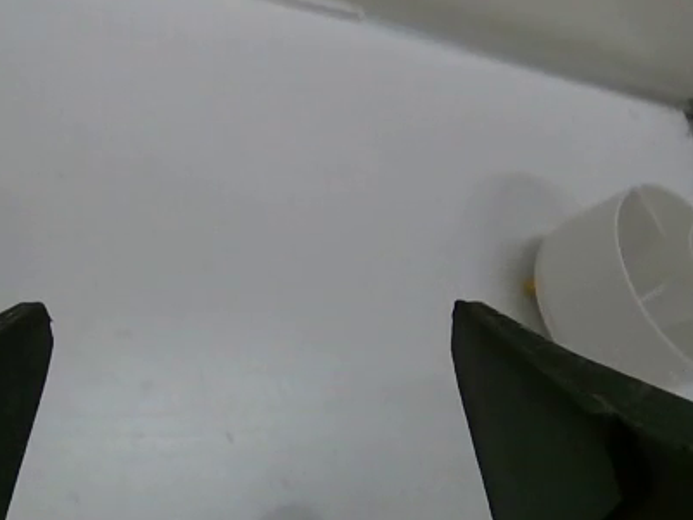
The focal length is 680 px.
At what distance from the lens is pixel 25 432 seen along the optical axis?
0.131 m

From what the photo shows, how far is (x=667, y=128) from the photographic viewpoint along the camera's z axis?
819 millimetres

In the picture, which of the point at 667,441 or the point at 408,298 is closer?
the point at 667,441

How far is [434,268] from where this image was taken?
0.516 m

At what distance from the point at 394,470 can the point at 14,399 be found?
333mm

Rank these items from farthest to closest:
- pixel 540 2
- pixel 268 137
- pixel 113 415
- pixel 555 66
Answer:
pixel 555 66
pixel 540 2
pixel 268 137
pixel 113 415

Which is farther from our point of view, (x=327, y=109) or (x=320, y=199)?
(x=327, y=109)

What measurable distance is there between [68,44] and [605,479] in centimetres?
41.9

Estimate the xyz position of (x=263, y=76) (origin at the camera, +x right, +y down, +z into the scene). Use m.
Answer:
(-0.062, -0.136, 0.494)

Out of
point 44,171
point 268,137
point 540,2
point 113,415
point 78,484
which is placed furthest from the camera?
point 540,2

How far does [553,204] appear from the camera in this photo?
633 millimetres

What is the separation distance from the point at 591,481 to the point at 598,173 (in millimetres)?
651

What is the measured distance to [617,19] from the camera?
726mm

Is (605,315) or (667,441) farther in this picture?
(605,315)

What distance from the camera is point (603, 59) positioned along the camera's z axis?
78.3 centimetres

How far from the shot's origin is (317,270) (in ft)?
1.485

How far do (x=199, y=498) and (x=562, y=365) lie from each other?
29.1 cm

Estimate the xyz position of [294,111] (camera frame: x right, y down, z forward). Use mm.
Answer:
(-39, -110, 498)

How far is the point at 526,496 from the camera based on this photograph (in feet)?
0.371

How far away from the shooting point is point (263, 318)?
0.416 meters

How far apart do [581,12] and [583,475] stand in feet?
2.295

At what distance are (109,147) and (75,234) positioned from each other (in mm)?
64

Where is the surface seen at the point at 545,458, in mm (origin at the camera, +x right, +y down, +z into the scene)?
(29, 29, 105)
